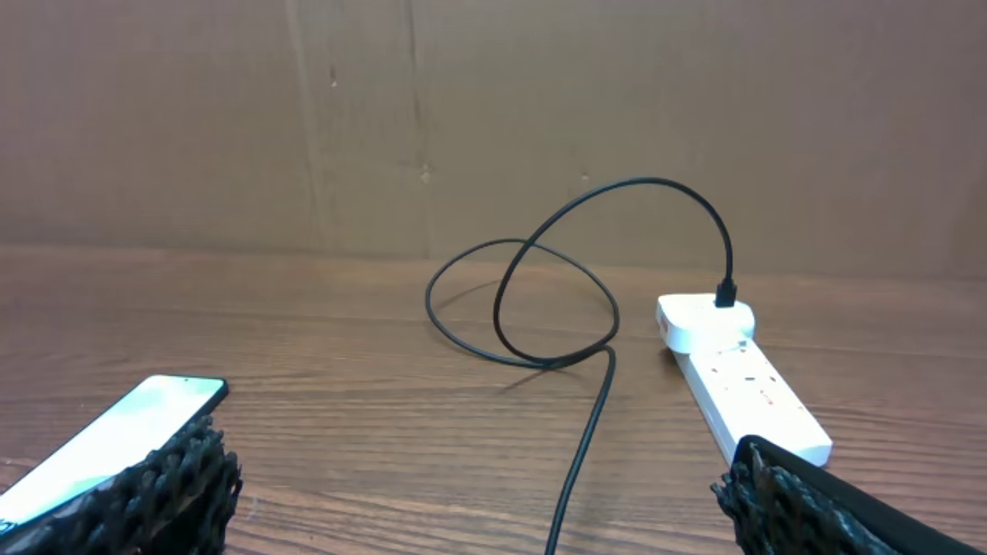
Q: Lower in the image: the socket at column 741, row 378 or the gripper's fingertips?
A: the gripper's fingertips
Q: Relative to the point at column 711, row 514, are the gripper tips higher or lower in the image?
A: higher
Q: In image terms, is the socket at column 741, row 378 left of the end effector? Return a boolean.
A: false
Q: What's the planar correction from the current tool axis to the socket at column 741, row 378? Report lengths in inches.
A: 7.3 right, 6.0 down
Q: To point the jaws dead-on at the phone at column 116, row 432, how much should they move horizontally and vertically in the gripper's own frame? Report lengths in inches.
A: 10.7 left, 7.1 down
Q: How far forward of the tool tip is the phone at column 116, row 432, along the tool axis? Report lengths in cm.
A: 20.5
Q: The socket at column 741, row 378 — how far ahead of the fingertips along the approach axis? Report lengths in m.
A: 0.236
